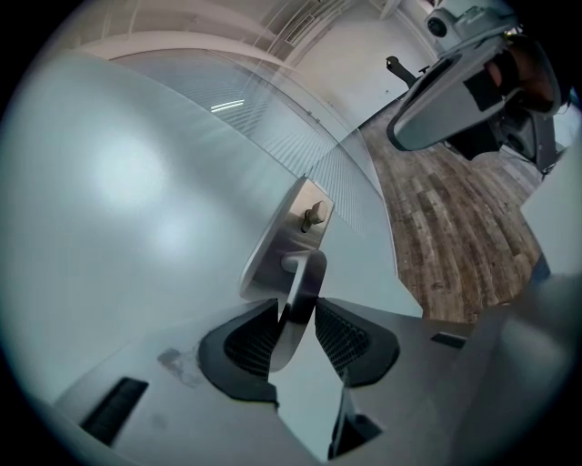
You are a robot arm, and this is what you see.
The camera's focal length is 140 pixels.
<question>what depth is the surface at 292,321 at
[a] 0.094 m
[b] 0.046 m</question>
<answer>[a] 0.094 m</answer>
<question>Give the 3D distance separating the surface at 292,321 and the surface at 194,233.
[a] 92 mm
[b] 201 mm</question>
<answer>[b] 201 mm</answer>
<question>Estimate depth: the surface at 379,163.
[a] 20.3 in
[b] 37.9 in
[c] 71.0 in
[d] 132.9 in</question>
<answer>[c] 71.0 in</answer>
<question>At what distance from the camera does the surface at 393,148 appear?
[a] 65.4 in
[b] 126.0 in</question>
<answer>[a] 65.4 in</answer>
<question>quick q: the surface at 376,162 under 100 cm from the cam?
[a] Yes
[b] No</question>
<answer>[b] No</answer>
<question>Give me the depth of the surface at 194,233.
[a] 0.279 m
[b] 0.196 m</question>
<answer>[b] 0.196 m</answer>
